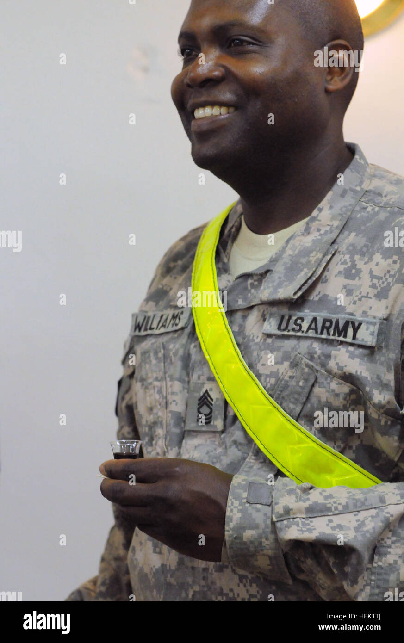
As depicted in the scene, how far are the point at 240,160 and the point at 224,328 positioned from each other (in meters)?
0.26

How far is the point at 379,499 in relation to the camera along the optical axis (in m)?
1.01

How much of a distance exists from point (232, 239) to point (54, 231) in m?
0.79

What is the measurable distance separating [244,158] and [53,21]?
1081mm

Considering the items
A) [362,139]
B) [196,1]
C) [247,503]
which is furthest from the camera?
[362,139]

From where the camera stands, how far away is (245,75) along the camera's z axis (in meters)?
1.17

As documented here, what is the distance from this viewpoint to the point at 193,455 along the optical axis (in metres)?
1.18

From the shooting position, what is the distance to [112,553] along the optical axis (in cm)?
139

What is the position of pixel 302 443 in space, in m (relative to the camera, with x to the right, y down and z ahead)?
(0.13, 0.16, 1.08)

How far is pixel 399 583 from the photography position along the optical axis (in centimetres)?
98

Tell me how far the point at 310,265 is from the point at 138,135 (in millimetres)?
1018

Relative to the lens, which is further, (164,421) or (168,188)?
(168,188)

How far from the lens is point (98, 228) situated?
2037 mm

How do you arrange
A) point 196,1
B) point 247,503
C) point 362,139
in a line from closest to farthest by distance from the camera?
point 247,503 < point 196,1 < point 362,139

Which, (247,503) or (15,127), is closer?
(247,503)

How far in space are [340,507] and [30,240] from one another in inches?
49.4

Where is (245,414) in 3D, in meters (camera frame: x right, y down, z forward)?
(0.06, 0.13, 1.12)

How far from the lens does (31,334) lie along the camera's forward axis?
2.02 meters

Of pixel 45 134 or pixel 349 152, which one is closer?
pixel 349 152

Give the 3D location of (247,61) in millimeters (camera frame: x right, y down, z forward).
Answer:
(67, -378, 1174)

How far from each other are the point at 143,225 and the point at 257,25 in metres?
0.91

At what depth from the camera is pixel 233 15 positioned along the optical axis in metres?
1.19

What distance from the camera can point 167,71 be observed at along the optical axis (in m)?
2.05
